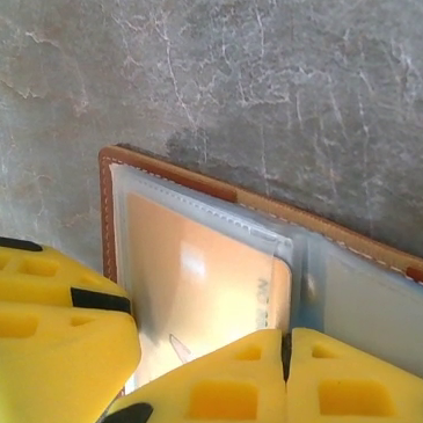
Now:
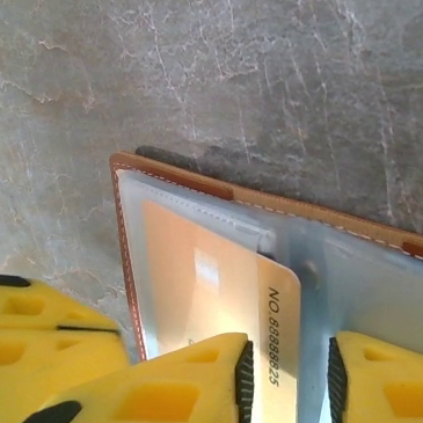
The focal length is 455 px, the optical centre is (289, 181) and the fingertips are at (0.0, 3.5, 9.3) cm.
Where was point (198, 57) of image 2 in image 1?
[218, 77]
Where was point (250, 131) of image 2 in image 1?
[273, 164]
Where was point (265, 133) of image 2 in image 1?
[291, 169]
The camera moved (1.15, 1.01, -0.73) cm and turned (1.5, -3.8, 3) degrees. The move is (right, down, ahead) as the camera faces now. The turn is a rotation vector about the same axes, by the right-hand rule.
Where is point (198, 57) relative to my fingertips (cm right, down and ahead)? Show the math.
Same point in image 1: (218, 77)
Lens distortion: small
With the camera's turn undone = (218, 77) rotated by (-1.5, 3.8, -3) degrees = (244, 93)
Shift in x = 244 − 198 = 46 px
Pixels from centre = 244 − 289 = -45 px
Depth = (focal length × move right − pixels from centre × move ahead) / shift = (455 × 1.15 − (-45) × (-0.73)) / 46 = (523.25 − 32.85) / 46 = 490.4 / 46 = 10.7 cm
Right of the camera = (x − centre x) × depth / focal length = (198 − 289) × 10.7 / 455 = -2.1 cm
Down from the camera = (y − centre y) × depth / focal length = (57 − 181) × 10.7 / 455 = -2.9 cm
Offset = (right, down, depth) − fingertips = (-2.1, -2.9, 10.7) − (0.0, 3.5, 9.3) = (-2.1, -6.4, 1.4) cm
Between the fingers? no
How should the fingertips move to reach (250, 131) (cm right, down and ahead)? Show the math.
Same point in image 1: (273, 164)
Lens distortion: small
With the camera's turn undone = (273, 164) rotated by (-1.5, 3.8, -3) degrees = (303, 176)
Shift in x = 303 − 250 = 53 px
Pixels from centre = 303 − 289 = 14 px
Depth = (focal length × move right − pixels from centre × move ahead) / shift = (455 × 1.15 − 14 × (-0.73)) / 53 = (523.25 − (-10.22)) / 53 = 533.47 / 53 = 10.1 cm
Right of the camera = (x − centre x) × depth / focal length = (250 − 289) × 10.1 / 455 = -0.9 cm
Down from the camera = (y − centre y) × depth / focal length = (131 − 181) × 10.1 / 455 = -1.1 cm
Offset = (right, down, depth) − fingertips = (-0.9, -1.1, 10.1) − (0.0, 3.5, 9.3) = (-0.9, -4.6, 0.8) cm
Between the fingers? no
